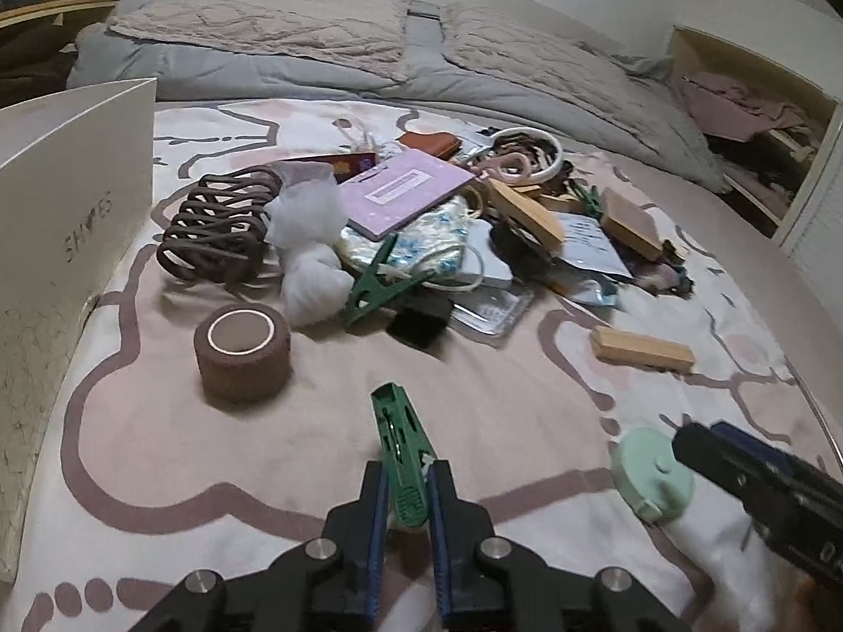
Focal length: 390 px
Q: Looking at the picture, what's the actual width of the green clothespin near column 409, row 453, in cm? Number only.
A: 1.7
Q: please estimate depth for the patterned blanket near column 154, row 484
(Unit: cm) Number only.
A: 12.3
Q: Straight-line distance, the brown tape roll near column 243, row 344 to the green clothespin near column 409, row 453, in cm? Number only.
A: 8.4
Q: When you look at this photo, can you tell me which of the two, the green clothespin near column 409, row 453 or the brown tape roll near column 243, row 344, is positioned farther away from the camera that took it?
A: brown tape roll
